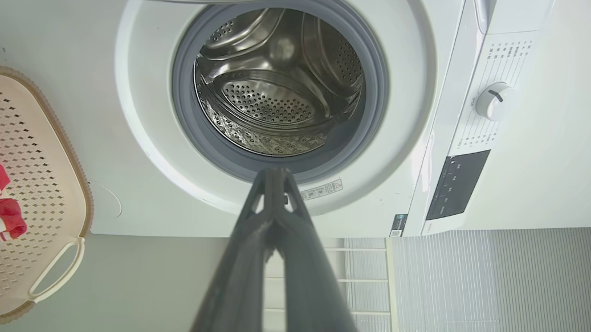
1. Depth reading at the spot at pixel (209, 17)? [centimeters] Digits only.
38.6
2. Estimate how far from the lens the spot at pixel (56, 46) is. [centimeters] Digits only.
38.8
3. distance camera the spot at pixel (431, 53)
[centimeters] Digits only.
40.1
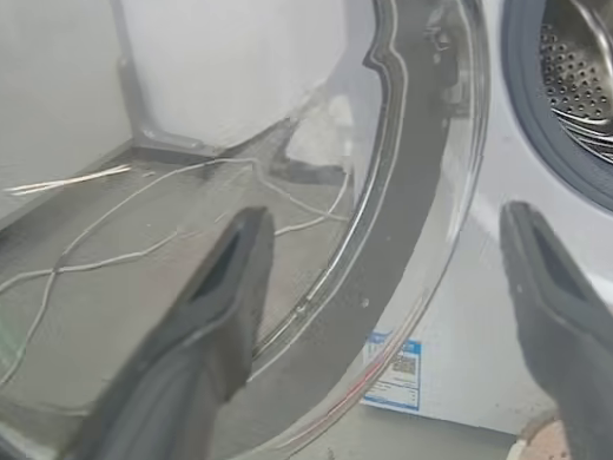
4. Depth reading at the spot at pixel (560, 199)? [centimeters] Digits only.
50.0
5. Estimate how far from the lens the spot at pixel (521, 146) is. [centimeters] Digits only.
49.0
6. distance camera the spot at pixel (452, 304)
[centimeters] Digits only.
58.4
